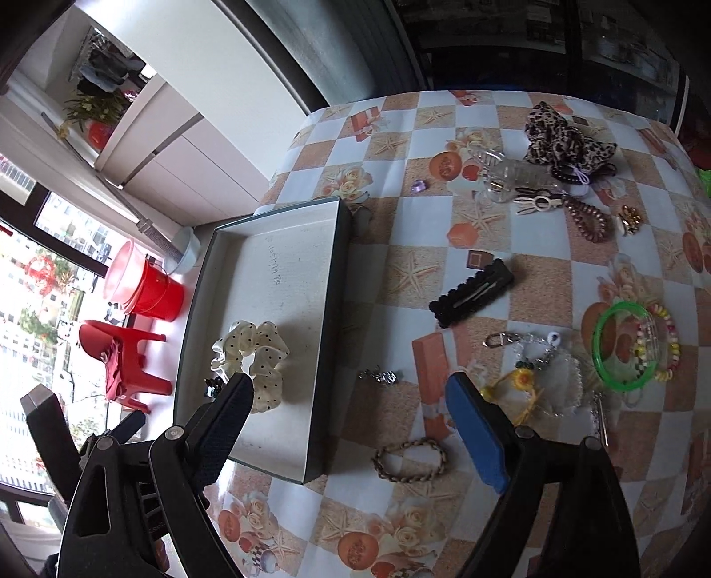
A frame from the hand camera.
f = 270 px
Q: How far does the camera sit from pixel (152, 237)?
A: 1253 mm
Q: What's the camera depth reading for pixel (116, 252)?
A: 1164 mm
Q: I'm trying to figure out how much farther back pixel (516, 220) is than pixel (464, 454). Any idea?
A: 42 mm
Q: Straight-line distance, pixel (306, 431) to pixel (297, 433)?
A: 11 mm
